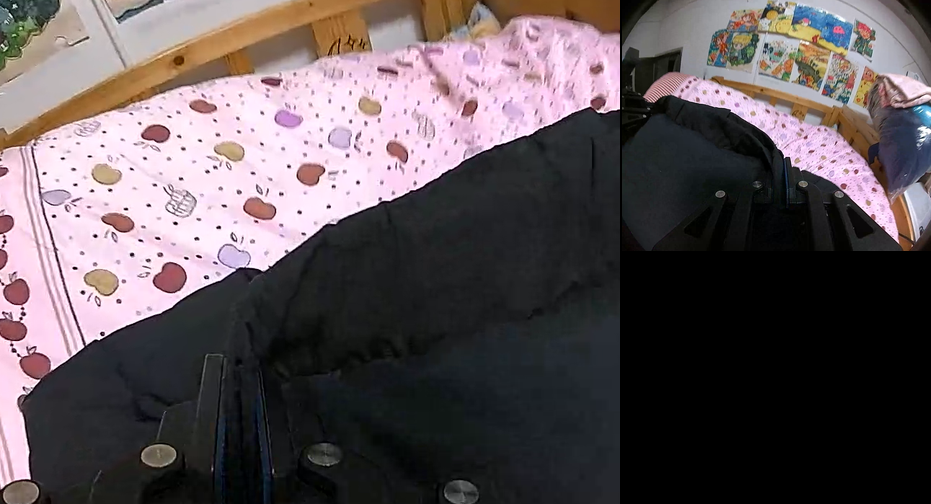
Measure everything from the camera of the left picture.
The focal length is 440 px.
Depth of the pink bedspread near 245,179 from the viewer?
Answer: 0.263 m.
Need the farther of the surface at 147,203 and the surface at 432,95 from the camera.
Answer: The surface at 432,95.
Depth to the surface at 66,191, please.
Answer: 0.236 m.
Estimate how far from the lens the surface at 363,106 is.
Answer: 0.292 m.
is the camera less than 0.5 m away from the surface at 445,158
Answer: Yes.
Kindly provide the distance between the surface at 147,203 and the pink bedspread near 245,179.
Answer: 0.060 m.
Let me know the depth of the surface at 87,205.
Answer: 0.237 m.
